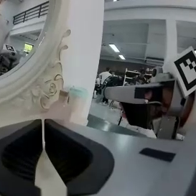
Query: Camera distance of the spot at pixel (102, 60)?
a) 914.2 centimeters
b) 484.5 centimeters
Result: b
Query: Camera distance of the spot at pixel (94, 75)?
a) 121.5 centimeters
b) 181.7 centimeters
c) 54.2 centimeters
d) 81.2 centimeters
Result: d
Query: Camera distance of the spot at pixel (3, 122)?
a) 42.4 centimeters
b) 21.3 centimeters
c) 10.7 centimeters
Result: b
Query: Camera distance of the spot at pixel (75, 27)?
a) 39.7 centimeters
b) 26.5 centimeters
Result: a
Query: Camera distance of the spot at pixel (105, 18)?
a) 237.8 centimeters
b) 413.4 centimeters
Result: a
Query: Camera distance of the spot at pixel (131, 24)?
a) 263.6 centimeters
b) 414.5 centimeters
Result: a
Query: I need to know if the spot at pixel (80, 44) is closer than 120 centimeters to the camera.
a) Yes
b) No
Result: a
